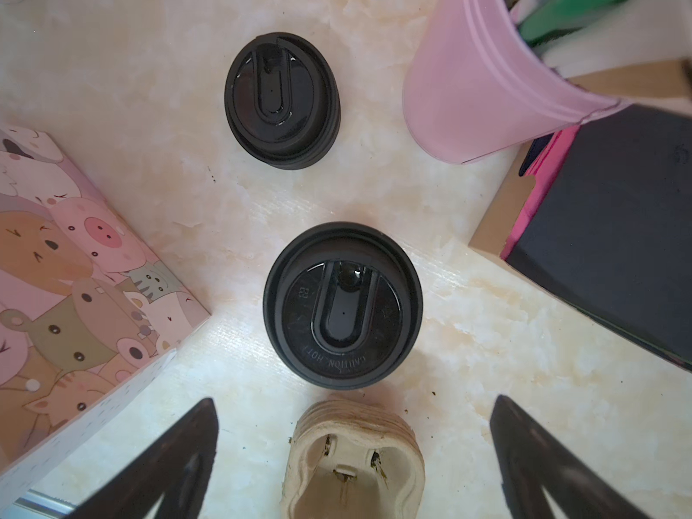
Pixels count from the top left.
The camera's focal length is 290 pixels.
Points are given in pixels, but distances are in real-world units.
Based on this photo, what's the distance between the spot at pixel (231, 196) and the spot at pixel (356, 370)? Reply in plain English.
They're about 7.4 inches apart.

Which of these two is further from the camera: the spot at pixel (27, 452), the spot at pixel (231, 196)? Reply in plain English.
The spot at pixel (231, 196) is farther.

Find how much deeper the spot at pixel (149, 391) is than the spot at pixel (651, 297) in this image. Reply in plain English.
The spot at pixel (149, 391) is farther by 2.9 inches.

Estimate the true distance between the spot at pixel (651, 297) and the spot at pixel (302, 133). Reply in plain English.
Straight line: 11.6 inches.

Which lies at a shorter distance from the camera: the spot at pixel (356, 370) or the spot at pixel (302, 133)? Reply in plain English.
That would be the spot at pixel (356, 370).

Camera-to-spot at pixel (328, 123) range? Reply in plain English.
Looks like 8.6 inches.

